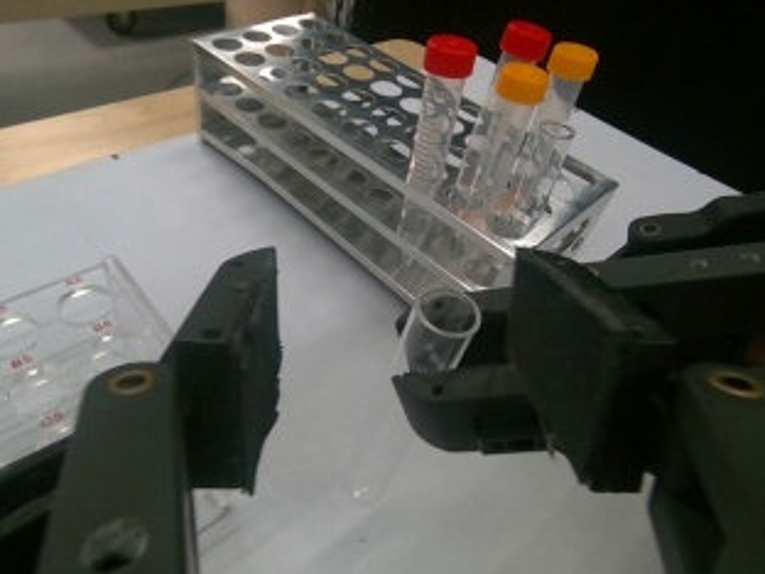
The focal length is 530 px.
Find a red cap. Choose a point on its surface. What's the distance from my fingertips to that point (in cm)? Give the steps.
Where the fingertips would meet: pixel (387, 291), depth ≈ 11.2 cm
Red cap: pixel (449, 55), depth ≈ 21.3 cm
Forward = object depth − fingertip depth = 21.3 − 11.2 = 10.1 cm
Right of the fingertips ≈ 3.4 cm
Down from the fingertips ≈ -9.3 cm
Straight-line distance = √(forward² + right² + down²) = √(10.1² + 3.4² + (-9.3)²) = 14.1 cm
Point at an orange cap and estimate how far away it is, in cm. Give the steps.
Pixel: (523, 79)
Edges: (501, 76), (545, 91)
Size in pixels = √((545 − 501)² + (91 − 76)²) = 46 px
Actual size ≈ 1.9 cm
Distance from the camera = focal length × actual size ÷ size in pixels = 530 × 1.9 ÷ 46 = 21.9 cm
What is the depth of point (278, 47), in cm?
33.6
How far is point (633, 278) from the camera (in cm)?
13.5
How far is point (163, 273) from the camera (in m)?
0.29
